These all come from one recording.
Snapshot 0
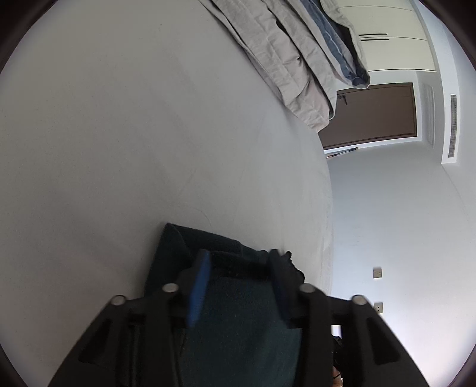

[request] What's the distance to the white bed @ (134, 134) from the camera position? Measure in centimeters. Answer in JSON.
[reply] {"value_cm": 11.0}
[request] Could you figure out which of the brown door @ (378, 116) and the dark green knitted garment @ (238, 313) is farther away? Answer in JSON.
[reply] {"value": "brown door"}
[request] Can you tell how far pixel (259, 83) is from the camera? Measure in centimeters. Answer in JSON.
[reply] {"value_cm": 33.9}
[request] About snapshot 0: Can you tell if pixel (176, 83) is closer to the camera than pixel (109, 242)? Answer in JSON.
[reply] {"value": false}
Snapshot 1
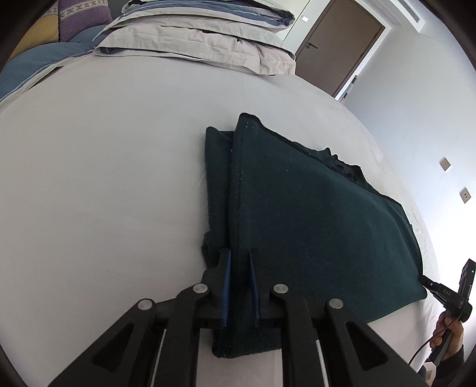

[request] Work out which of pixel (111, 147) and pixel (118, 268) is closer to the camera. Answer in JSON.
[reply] {"value": "pixel (118, 268)"}
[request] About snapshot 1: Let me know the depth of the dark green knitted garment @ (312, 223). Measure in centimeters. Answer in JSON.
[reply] {"value_cm": 16.8}
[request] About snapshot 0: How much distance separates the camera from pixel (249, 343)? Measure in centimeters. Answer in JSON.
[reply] {"value_cm": 16.6}
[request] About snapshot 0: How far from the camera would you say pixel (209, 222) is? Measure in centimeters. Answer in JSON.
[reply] {"value_cm": 16.6}
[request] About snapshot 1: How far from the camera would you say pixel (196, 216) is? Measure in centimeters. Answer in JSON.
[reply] {"value_cm": 14.5}
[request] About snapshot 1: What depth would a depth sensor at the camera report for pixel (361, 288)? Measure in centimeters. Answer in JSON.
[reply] {"value_cm": 14.6}
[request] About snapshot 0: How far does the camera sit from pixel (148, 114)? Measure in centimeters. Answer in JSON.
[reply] {"value_cm": 12.0}
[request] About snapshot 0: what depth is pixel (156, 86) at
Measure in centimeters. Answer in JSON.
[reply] {"value_cm": 12.6}
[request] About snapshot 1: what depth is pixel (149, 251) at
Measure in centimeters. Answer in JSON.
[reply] {"value_cm": 11.5}
